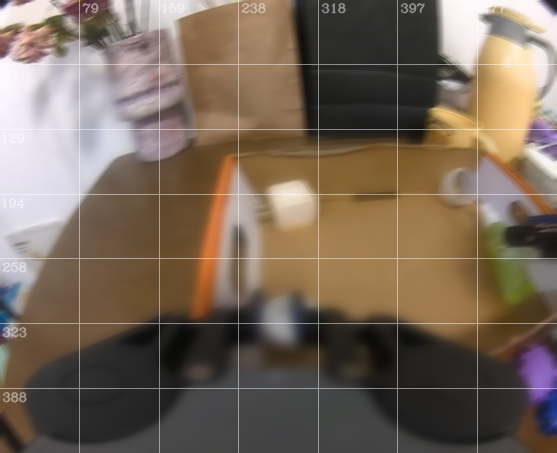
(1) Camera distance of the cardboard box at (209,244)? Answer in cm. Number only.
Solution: 16.0
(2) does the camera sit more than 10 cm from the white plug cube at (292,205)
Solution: Yes
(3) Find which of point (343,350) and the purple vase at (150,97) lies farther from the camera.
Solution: purple vase at (150,97)
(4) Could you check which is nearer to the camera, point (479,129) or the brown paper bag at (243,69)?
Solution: point (479,129)
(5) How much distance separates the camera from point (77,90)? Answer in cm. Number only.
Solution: 39.0
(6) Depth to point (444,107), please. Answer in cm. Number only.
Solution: 39.0
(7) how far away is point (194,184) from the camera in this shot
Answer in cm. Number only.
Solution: 35.7
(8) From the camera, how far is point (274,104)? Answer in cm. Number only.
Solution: 41.2
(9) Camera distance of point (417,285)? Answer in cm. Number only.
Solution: 20.2
